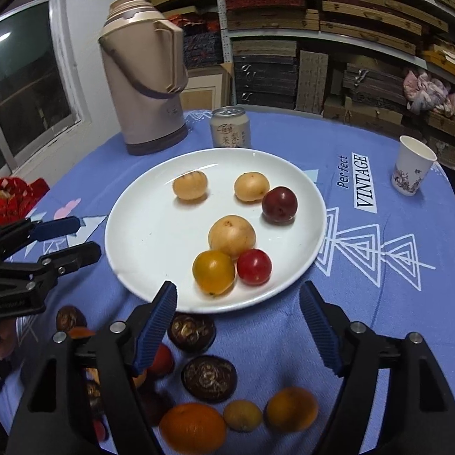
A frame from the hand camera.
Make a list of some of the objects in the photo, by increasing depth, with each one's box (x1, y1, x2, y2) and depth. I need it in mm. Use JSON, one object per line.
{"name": "red tomato", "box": [146, 343, 174, 377], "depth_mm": 140}
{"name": "yellow orange fruit", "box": [192, 250, 236, 295], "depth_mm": 172}
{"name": "red tomato", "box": [237, 249, 272, 285], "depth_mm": 180}
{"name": "small potato", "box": [208, 215, 256, 260], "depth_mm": 194}
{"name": "white paper cup", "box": [392, 135, 437, 196], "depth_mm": 227}
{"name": "white plate", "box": [105, 148, 326, 313], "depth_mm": 244}
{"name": "small potato", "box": [234, 172, 270, 202], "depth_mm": 257}
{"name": "small potato", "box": [172, 170, 208, 201], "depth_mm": 258}
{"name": "beige drink can", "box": [210, 106, 251, 148], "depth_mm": 299}

